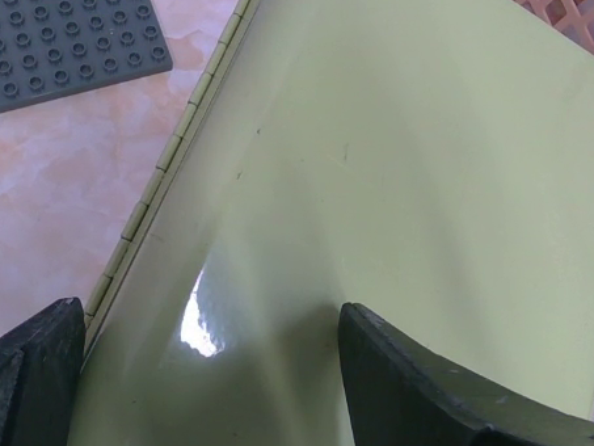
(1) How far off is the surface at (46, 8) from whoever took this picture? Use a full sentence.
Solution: The surface at (46, 8) has a depth from the camera of 0.352 m.
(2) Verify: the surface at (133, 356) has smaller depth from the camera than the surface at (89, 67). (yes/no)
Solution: Yes.
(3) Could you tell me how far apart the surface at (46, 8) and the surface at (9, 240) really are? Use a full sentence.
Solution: The actual distance between the surface at (46, 8) and the surface at (9, 240) is close to 0.154 m.
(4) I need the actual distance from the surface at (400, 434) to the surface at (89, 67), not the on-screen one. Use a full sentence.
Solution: The straight-line distance between the surface at (400, 434) and the surface at (89, 67) is 0.320 m.
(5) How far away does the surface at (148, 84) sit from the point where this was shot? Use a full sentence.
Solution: The camera sees the surface at (148, 84) at a depth of 0.367 m.
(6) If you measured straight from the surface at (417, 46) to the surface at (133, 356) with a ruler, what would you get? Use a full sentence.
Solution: The distance of the surface at (417, 46) from the surface at (133, 356) is about 0.122 m.
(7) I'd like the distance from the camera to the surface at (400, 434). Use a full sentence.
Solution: From the lens, the surface at (400, 434) is about 0.102 m away.
